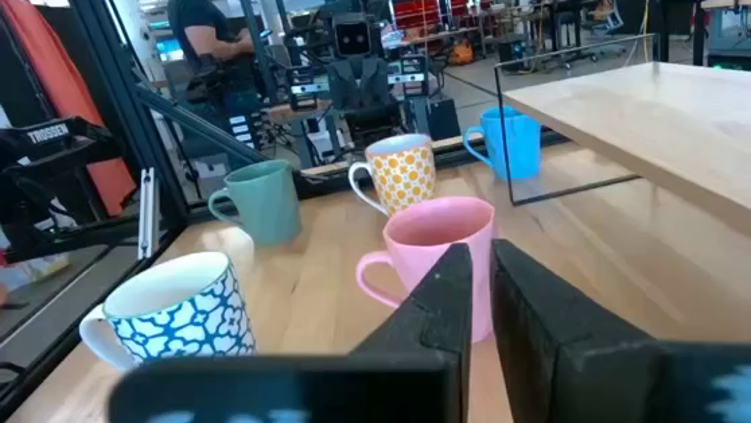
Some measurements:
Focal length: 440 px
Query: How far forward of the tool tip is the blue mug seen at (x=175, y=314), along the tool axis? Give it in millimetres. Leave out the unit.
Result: 151
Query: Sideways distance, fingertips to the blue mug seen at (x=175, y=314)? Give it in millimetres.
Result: left: 183
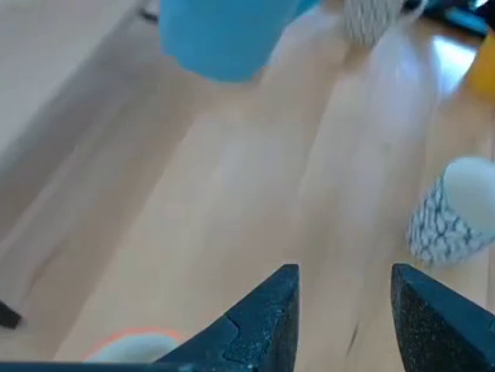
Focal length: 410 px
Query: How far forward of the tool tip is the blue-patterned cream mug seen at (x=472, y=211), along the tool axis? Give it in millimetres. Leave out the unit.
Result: 274
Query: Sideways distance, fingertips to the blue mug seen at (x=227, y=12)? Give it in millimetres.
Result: left: 51
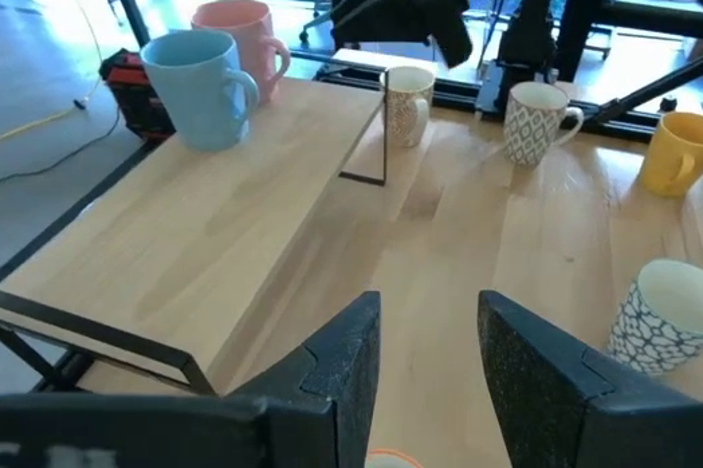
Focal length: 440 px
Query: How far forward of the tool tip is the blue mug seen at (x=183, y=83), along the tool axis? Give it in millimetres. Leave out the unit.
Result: 323
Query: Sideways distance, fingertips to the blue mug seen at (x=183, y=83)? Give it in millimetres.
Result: left: 200
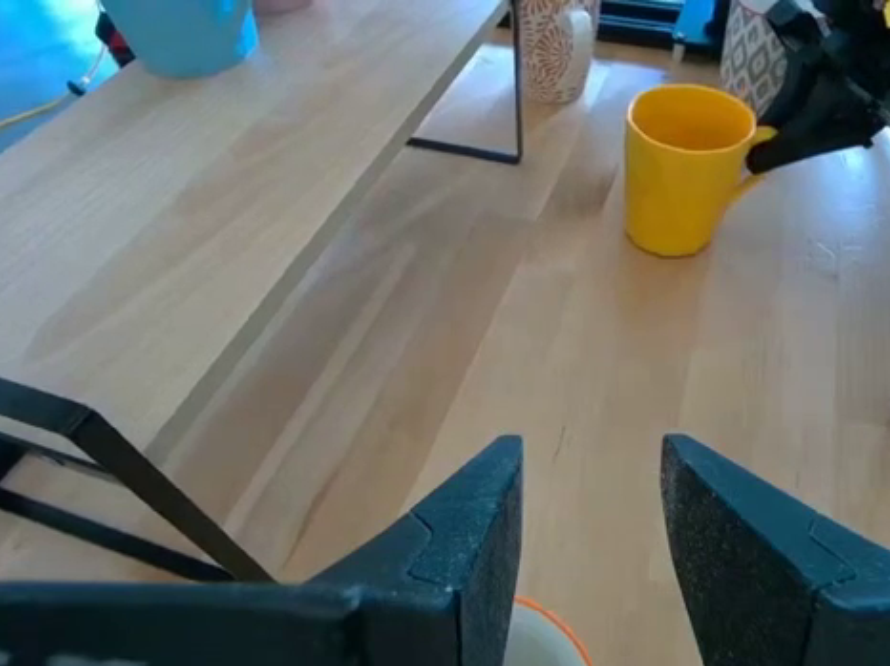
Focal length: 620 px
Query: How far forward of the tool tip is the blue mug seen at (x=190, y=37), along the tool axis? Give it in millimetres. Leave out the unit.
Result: 295
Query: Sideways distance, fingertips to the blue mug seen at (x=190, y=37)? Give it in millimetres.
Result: left: 208
